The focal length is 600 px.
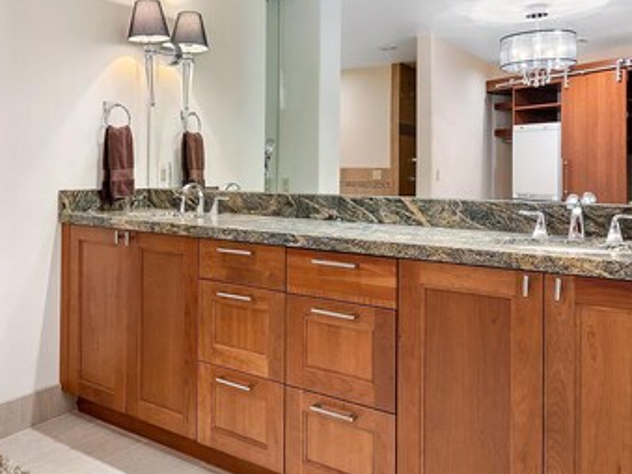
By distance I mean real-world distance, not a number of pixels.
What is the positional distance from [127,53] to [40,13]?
0.53 m

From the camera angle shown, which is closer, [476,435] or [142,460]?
[476,435]

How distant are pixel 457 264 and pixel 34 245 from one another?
182 centimetres

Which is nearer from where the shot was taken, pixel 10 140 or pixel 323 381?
pixel 323 381

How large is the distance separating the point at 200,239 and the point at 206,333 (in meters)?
0.35

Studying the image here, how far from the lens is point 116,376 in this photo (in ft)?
8.24

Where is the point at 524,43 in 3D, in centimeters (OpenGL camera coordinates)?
(71, 68, -218)

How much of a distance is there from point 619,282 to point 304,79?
1.64 meters

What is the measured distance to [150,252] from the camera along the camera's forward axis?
2.38 meters

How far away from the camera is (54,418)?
8.75 feet

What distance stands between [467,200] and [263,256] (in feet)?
2.58

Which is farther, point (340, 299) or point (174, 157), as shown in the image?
point (174, 157)

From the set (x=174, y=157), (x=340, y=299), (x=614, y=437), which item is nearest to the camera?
(x=614, y=437)

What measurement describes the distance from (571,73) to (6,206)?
2.22m

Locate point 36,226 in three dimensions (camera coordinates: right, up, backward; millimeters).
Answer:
(-1255, 41, -2531)

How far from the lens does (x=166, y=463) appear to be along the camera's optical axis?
2347mm

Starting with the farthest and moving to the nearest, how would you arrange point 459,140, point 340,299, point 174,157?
1. point 174,157
2. point 459,140
3. point 340,299

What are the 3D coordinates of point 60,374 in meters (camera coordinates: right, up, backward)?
(-1.19, -0.64, -2.70)

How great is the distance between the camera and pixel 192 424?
2299 millimetres

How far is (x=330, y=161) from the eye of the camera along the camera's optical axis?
104 inches

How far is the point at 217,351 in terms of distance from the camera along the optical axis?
7.32ft

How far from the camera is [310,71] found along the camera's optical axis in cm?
274

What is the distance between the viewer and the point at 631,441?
1.60 m
